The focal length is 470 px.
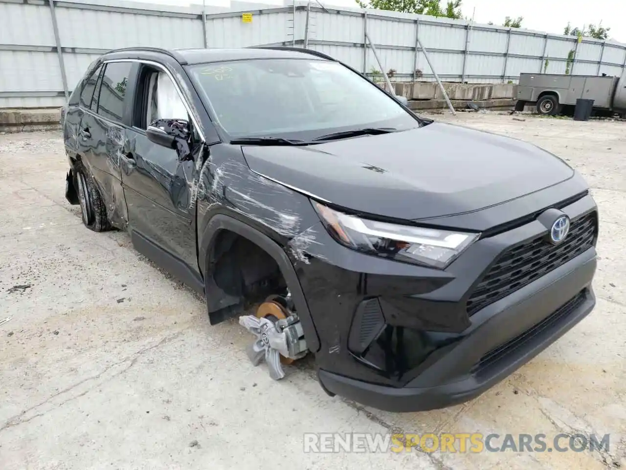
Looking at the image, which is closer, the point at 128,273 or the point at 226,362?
the point at 226,362

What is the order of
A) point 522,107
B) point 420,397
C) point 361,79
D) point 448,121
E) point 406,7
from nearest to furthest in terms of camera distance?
point 420,397 → point 361,79 → point 448,121 → point 522,107 → point 406,7

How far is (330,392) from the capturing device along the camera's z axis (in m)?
2.01

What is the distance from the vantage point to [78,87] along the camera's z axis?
14.9 ft

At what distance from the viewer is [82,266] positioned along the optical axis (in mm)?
3908

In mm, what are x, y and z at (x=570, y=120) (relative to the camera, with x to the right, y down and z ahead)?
(7728, -3421, 14195)

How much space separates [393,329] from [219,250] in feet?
3.60

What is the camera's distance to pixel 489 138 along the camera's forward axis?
2.78 metres

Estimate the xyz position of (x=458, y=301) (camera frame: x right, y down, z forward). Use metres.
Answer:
(0.52, 0.24, 1.70)

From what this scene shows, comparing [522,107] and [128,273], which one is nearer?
[128,273]

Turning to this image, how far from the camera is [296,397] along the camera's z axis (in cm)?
238

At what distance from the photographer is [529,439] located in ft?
6.88

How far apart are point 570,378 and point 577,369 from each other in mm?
111

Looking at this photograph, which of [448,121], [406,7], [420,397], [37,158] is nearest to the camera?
[420,397]

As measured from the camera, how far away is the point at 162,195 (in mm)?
2891

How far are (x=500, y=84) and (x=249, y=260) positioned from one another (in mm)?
17994

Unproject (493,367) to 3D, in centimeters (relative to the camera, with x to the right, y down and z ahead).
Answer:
(72, 53, 191)

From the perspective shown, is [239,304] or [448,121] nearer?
[239,304]

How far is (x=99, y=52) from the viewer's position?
1116 cm

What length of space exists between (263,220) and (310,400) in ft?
3.14

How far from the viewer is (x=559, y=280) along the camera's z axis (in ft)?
6.83

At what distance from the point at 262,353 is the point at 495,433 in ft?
3.93

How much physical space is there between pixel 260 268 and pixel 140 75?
1.65 m
